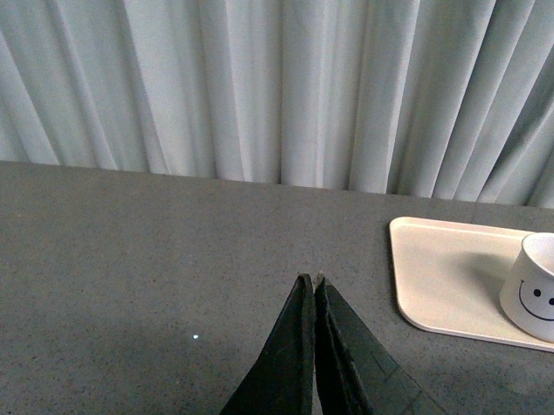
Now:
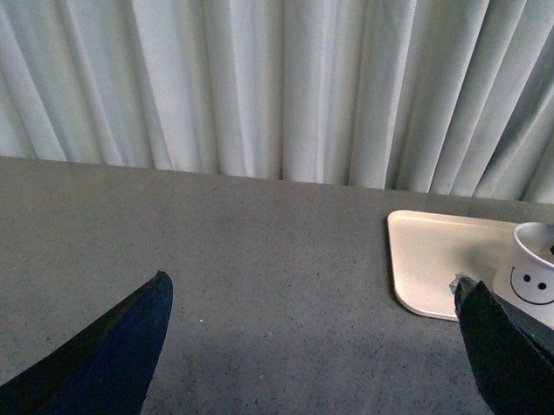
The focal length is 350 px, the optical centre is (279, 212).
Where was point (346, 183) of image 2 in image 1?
[346, 187]
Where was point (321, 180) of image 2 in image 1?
[320, 184]
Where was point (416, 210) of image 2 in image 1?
[419, 216]
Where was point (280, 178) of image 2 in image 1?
[279, 182]
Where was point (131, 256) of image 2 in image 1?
[123, 266]
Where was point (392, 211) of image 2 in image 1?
[394, 218]
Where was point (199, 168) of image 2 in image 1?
[195, 172]
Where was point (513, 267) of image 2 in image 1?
[522, 280]
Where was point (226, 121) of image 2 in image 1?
[223, 124]
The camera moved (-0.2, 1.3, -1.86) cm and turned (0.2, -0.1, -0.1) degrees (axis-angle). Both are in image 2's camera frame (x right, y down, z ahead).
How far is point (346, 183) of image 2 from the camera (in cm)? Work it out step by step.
Match in image 1: (346, 187)
Lens distortion: small
Corrected for the turn = (346, 187) rotated by (-0.2, 0.1, 0.1) degrees = (347, 188)
Disparity in y = 188 - 183 = 5 px, too small to triangulate
Depth by eye ≈ 72.2 cm
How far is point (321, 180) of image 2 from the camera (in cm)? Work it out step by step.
Match in image 1: (320, 184)
Lens distortion: small
Corrected for the turn = (320, 184) rotated by (-0.2, 0.1, 0.1) degrees = (321, 185)
Disparity in y = 185 - 180 = 5 px, too small to triangulate
Depth by eye ≈ 71.3 cm
